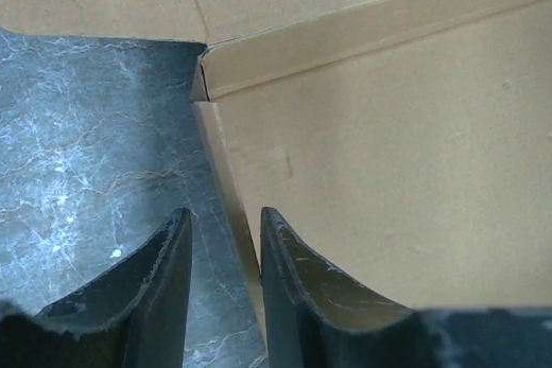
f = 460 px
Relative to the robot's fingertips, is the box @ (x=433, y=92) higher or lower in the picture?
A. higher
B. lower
A
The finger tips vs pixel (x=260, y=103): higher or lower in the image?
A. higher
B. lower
B
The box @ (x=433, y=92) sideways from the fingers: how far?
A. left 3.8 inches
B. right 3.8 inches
B
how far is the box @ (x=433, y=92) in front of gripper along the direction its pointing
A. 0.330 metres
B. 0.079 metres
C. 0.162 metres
B
